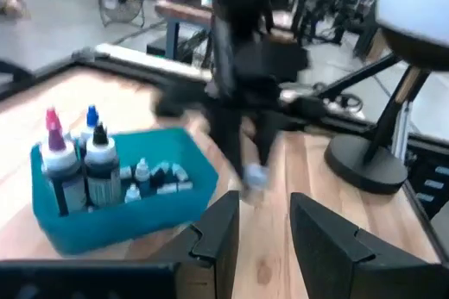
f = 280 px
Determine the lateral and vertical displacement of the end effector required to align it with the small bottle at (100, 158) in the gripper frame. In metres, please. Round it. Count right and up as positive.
-0.16, -0.04
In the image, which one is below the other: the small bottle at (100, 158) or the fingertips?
The fingertips
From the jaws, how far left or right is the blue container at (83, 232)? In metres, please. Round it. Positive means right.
-0.17
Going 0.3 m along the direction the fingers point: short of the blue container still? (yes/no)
No
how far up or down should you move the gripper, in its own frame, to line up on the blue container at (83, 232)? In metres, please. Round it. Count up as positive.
-0.10
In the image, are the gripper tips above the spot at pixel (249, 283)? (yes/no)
Yes
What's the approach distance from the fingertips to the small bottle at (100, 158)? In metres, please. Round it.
0.17
